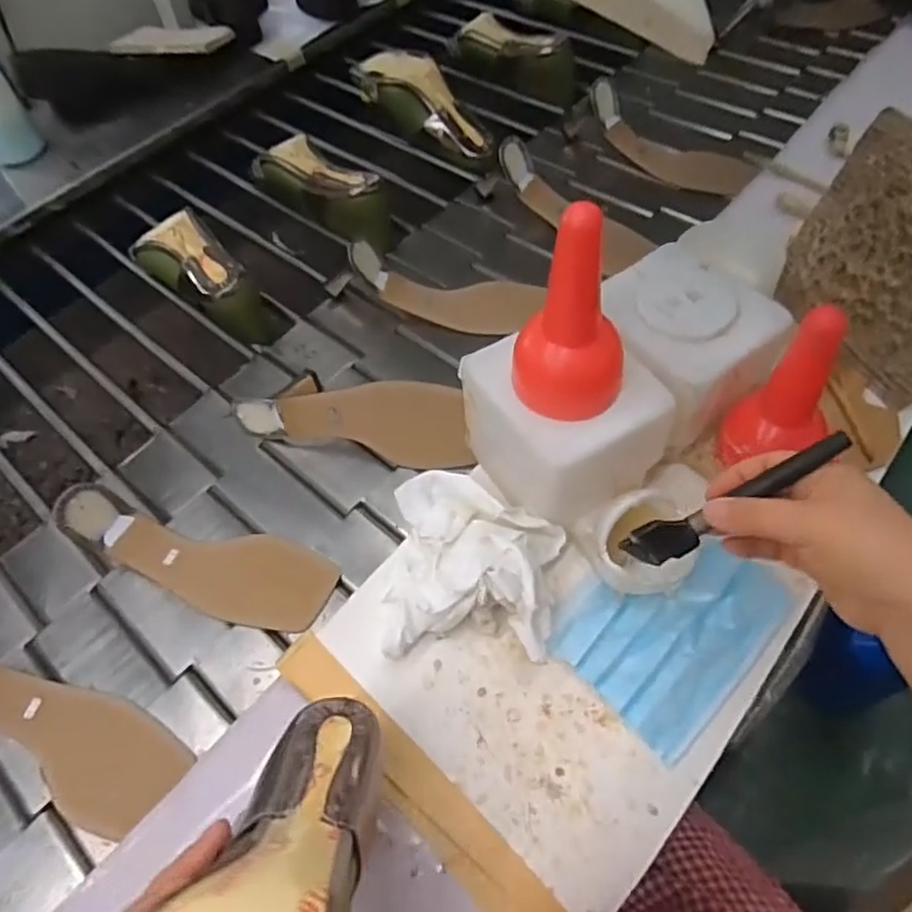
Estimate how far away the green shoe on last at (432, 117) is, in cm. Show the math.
Edge pixels: (367, 57), (491, 168)
Physical size across the line of sight ~ 22.1 cm
Apparent size = sqrt((491 - 367)**2 + (168 - 57)**2) = 166 px
Focal length ~ 640 px
Depth = focal length * physical size / apparent size = 640 * 22.1 / 166 = 85.2 cm
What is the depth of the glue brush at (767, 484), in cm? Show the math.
Edge pixels: (626, 553), (851, 445)
Physical size across the line of sight ~ 14.9 cm
Apparent size = sqrt((851 - 626)**2 + (553 - 445)**2) = 250 px
Depth = focal length * physical size / apparent size = 640 * 14.9 / 250 = 38.1 cm
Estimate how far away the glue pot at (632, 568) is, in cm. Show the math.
Edge pixels: (644, 488), (644, 595)
Physical size across the line of sight ~ 7.4 cm
Apparent size = 595 - 488 = 107 px
Depth = focal length * physical size / apparent size = 640 * 7.4 / 107 = 44.3 cm
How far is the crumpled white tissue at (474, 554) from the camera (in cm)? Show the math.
Edge pixels: (407, 480), (406, 654)
Physical size across the line of sight ~ 12.5 cm
Apparent size = sqrt((407 - 406)**2 + (654 - 480)**2) = 174 px
Depth = focal length * physical size / apparent size = 640 * 12.5 / 174 = 46.0 cm
